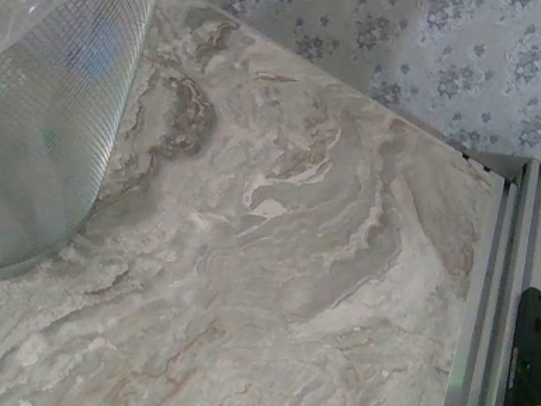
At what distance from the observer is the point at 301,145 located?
22.32 inches

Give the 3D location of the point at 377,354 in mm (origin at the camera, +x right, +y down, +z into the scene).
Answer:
(86, 123, 447)

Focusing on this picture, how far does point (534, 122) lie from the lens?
0.68 meters

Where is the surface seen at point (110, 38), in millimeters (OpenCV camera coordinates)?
(-80, -82, 275)

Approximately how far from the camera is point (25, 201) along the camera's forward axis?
33.2cm

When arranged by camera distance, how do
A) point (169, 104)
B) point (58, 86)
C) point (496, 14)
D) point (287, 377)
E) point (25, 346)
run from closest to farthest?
point (58, 86)
point (25, 346)
point (287, 377)
point (169, 104)
point (496, 14)

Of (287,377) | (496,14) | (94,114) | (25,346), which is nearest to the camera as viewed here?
(94,114)

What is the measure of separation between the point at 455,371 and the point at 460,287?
0.09 meters

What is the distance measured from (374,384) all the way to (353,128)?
0.948ft

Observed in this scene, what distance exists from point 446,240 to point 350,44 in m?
0.29

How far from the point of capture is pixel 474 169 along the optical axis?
0.65m

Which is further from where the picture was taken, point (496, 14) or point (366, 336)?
point (496, 14)

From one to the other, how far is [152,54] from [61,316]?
30.6cm

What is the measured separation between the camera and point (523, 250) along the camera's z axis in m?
0.59

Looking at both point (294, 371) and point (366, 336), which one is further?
point (366, 336)

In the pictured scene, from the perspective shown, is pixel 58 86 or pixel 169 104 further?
pixel 169 104

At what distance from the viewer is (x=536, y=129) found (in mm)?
684

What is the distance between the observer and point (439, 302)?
506 millimetres

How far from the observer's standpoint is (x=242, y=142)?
0.54 m

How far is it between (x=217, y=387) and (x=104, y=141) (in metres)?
0.19

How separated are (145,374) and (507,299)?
36.2cm

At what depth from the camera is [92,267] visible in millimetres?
401

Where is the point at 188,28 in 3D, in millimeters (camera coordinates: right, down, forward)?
(-91, -193, 617)
